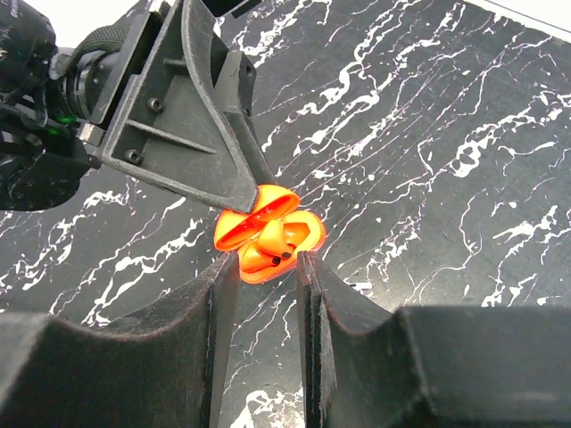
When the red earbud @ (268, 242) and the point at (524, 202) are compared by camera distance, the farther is the point at (524, 202).
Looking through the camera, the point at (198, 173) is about 170 mm away.
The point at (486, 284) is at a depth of 314 mm.
